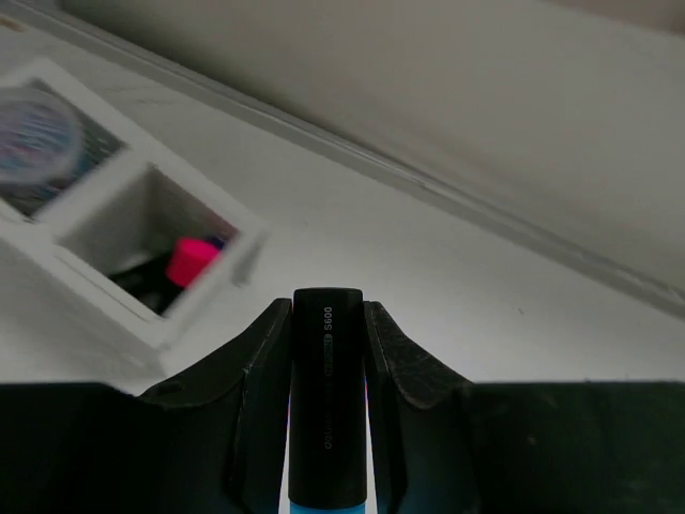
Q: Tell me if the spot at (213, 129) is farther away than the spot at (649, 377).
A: no
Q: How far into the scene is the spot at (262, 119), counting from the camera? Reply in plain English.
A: It's about 48.2 cm away.
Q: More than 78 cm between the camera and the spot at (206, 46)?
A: no
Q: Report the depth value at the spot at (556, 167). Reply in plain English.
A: 46.4 cm.
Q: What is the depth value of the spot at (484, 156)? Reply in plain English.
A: It's roughly 48.2 cm from the lens.
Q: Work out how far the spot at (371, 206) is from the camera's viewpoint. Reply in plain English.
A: Roughly 47.9 cm.
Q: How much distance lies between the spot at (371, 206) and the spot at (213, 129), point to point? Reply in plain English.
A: 19.2 cm or so.
